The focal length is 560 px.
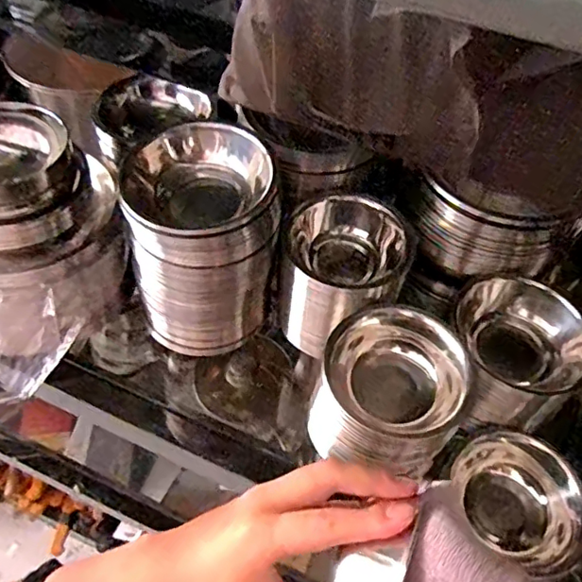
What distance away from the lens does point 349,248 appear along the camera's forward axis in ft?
1.79

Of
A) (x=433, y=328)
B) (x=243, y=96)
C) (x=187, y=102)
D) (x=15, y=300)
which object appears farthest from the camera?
(x=187, y=102)

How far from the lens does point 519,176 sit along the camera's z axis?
52.0 cm

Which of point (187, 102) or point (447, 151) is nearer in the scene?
point (447, 151)

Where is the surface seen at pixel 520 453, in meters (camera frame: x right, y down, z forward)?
(0.199, 0.141, 0.484)

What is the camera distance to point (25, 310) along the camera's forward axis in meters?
0.49

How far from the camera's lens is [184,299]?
0.52m

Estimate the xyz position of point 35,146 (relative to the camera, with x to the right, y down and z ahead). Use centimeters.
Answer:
(-23.4, -13.2, 50.9)

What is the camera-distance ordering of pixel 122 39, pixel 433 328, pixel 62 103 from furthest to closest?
pixel 122 39, pixel 62 103, pixel 433 328

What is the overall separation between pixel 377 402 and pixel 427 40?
1.029 feet

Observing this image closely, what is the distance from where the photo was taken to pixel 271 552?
0.30 m

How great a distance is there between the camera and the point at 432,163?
0.55 metres

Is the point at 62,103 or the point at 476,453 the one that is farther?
the point at 62,103

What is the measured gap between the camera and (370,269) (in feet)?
1.75

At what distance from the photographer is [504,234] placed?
550mm

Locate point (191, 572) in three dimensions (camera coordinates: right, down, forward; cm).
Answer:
(-5.8, 16.3, 32.4)

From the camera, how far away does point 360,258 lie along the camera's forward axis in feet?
1.81

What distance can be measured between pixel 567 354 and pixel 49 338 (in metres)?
0.47

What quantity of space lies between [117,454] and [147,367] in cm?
51.0

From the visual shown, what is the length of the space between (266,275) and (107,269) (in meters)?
0.15

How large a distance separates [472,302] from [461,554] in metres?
0.30

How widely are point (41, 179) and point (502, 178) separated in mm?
421

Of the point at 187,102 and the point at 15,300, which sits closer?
the point at 15,300
